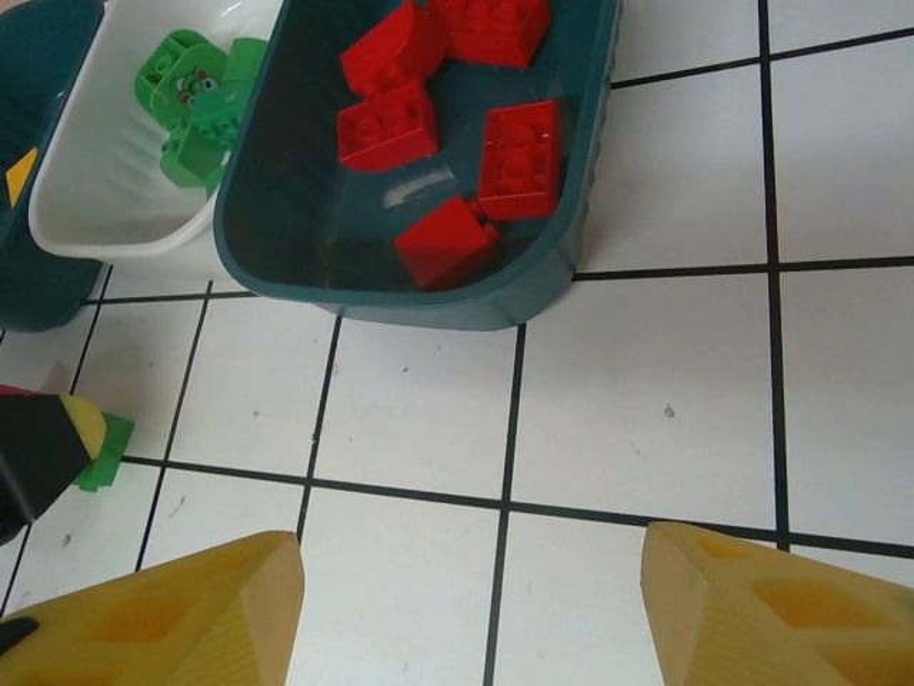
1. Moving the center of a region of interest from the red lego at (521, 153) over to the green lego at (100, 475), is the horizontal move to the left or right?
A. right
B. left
B
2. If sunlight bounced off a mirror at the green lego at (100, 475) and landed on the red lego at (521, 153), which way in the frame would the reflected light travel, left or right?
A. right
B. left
A
